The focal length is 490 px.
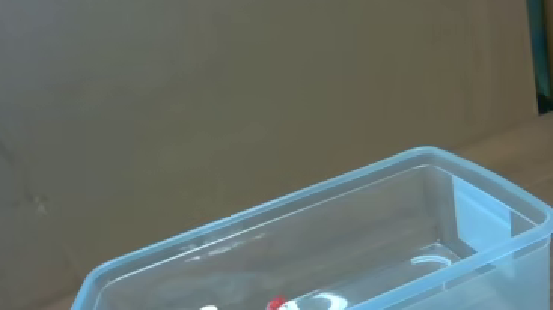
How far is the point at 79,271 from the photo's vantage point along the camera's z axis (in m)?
0.62

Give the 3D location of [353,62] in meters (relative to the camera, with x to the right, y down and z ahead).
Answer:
(0.097, -0.114, 0.614)

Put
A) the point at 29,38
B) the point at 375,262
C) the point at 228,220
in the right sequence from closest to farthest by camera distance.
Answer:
the point at 228,220 → the point at 375,262 → the point at 29,38

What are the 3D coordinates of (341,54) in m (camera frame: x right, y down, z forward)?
(0.081, -0.122, 0.608)

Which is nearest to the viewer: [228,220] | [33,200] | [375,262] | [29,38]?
[228,220]

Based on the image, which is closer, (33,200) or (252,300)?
(252,300)

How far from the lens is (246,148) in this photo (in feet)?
2.02

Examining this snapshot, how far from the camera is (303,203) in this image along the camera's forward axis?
43.1 centimetres

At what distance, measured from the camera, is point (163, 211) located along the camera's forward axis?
0.62 meters

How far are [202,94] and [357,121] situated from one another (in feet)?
0.65

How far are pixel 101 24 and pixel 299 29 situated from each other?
0.710 feet

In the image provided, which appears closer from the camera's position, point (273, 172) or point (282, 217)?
point (282, 217)

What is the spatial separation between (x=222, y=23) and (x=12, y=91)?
9.24 inches

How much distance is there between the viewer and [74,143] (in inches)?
22.73

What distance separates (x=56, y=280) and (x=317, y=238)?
0.36 meters

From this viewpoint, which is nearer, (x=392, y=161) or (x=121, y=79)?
(x=392, y=161)

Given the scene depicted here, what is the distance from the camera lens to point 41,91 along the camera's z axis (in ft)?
1.83

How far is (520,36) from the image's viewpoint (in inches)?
25.49

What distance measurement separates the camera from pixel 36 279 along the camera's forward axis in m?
0.61

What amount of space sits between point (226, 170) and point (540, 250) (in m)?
0.41

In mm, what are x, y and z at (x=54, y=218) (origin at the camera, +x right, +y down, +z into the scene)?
(-258, 77, 594)

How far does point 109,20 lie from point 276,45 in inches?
7.20

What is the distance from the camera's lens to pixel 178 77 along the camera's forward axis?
0.58 metres
